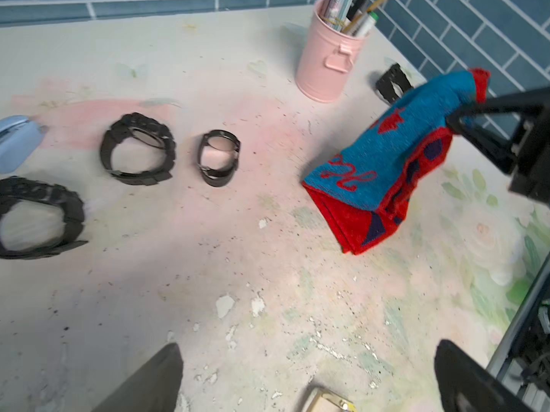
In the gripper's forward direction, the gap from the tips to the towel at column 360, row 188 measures 23.8 centimetres.
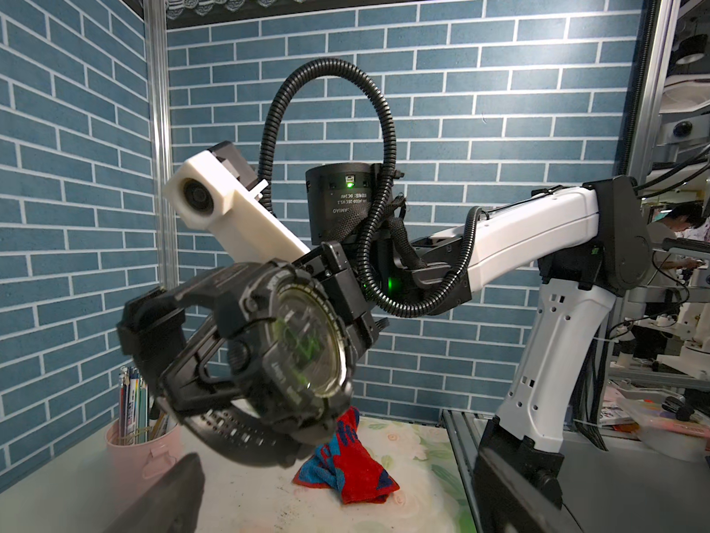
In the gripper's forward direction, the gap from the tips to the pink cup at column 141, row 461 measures 18.7 centimetres.
